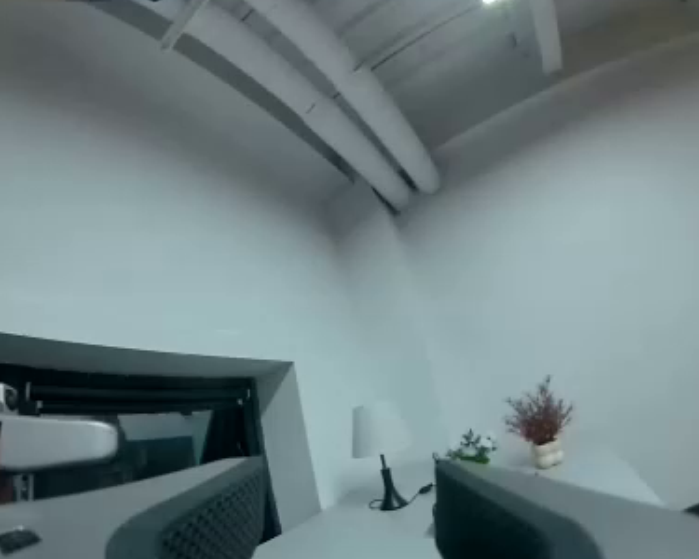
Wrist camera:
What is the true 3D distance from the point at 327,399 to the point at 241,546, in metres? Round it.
1.16
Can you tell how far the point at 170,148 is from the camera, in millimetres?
1100
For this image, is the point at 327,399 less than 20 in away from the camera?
no
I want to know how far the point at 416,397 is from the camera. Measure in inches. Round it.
53
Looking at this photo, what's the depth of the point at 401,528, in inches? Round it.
22
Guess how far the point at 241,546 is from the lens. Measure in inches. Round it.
3
